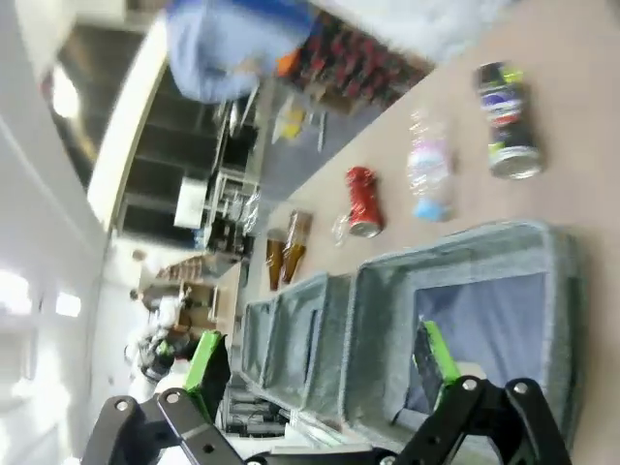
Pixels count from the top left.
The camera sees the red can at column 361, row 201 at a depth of 584 mm.
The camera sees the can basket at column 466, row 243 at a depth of 306 mm.
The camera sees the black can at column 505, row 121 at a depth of 310 mm.
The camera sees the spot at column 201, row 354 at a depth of 115 mm.
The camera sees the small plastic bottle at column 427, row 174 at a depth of 427 mm.
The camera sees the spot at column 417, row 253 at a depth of 365 mm.
